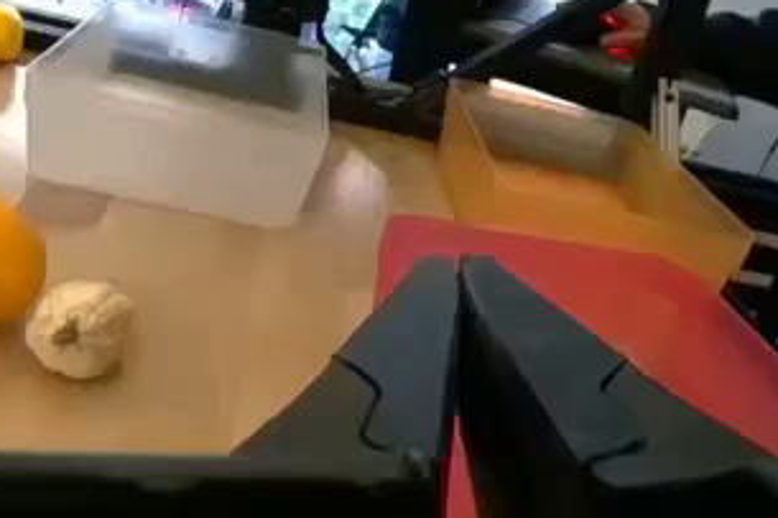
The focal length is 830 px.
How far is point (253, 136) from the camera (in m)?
0.494
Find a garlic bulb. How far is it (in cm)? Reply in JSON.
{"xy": [80, 320], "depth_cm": 33.6}
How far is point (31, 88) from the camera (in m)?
0.478
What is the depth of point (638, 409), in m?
0.065
